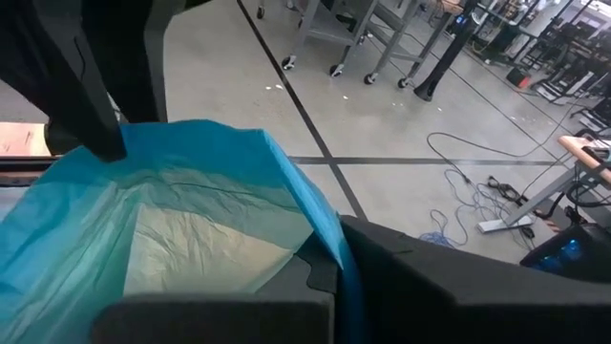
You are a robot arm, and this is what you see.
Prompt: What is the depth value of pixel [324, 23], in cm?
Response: 307.6 cm.

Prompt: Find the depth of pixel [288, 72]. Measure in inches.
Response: Close to 115.6 in.

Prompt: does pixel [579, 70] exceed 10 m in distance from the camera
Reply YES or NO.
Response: NO

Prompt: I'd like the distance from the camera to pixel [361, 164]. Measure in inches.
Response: 92.2 in from the camera.

